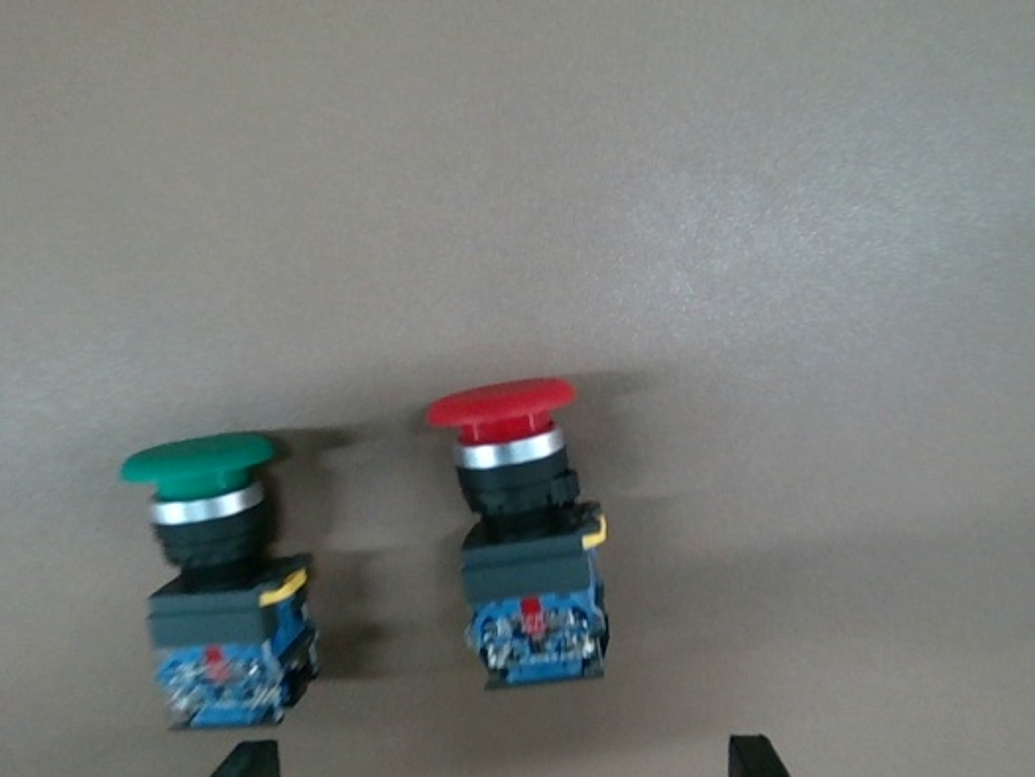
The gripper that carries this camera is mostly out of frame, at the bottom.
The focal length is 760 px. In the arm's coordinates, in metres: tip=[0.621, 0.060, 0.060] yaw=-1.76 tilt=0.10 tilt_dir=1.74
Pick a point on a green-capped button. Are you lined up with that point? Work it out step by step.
Green-capped button: at (207, 467)
Going straight down, the gripper lands at: (527, 676)
Error right in the image ≈ -0.082 m
Error up in the image ≈ 0.057 m
Image right, in the arm's axes = (cos(yaw), sin(yaw)) = (cos(-1.76), sin(-1.76)) = (-0.188, -0.982)
Image up, in the arm's axes = (-sin(yaw), cos(yaw)) = (0.982, -0.188)
Move = error right × image right + error up × image up = -0.082 × (-0.188, -0.982) + 0.057 × (0.982, -0.188) = (0.071, 0.070) m
New position = tip + move = (0.621, 0.060) + (0.071, 0.070) = (0.692, 0.130) m
Distance to move = √(0.071² + 0.070²) = 0.100 m
Lined up (within 0.02 m)? 0.100 ≥ 0.02, so no
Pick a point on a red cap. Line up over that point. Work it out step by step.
Red cap: at (508, 412)
Going straight down, the gripper lands at: (527, 676)
Error right in the image ≈ -0.003 m
Error up in the image ≈ 0.071 m
Image right, in the arm's axes = (cos(yaw), sin(yaw)) = (cos(-1.76), sin(-1.76)) = (-0.188, -0.982)
Image up, in the arm's axes = (-sin(yaw), cos(yaw)) = (0.982, -0.188)
Move = error right × image right + error up × image up = -0.003 × (-0.188, -0.982) + 0.071 × (0.982, -0.188) = (0.070, -0.010) m
New position = tip + move = (0.621, 0.060) + (0.070, -0.010) = (0.691, 0.050) m
Distance to move = √(0.070² + (-0.010)²) = 0.071 m
Lined up before the move (within 0.02 m)? 0.071 ≥ 0.02, so no
